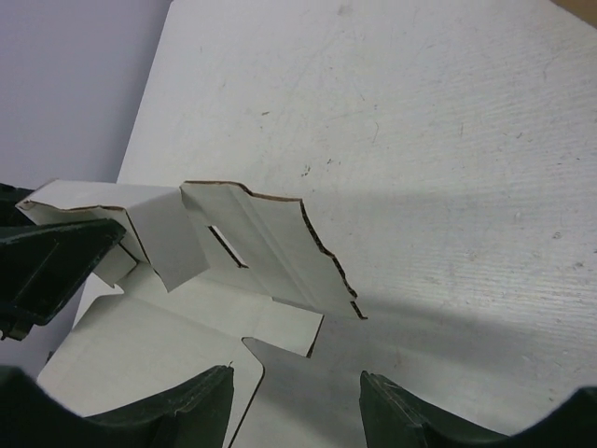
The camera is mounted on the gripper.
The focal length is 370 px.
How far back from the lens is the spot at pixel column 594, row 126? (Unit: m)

0.185

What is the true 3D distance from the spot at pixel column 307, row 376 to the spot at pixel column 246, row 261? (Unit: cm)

14.3

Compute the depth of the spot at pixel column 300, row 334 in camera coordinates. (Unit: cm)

15.9

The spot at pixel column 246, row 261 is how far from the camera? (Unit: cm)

15.6

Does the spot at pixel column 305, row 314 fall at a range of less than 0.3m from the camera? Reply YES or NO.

YES

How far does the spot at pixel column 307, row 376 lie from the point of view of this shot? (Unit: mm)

260

